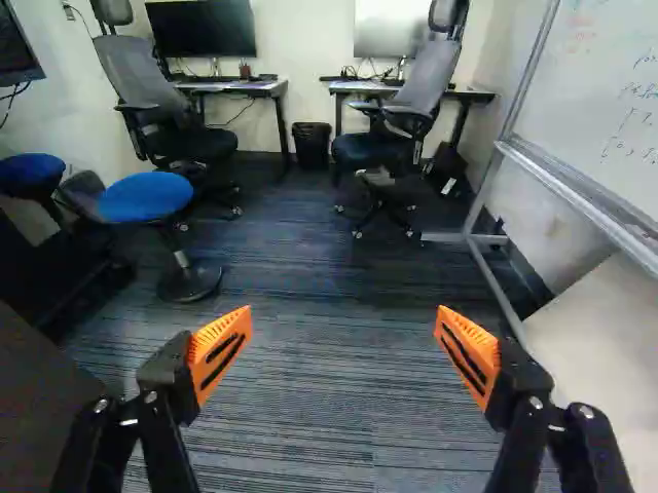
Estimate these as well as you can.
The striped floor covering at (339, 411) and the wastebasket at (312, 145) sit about 221 cm from each other.
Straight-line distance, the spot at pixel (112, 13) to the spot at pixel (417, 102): 169 cm.
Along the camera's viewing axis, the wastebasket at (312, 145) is 235 cm out.
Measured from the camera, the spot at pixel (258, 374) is 98 cm away.
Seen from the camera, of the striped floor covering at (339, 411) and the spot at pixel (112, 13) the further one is the spot at pixel (112, 13).
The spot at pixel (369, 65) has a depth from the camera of 206 cm.
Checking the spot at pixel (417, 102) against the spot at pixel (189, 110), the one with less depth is the spot at pixel (417, 102).
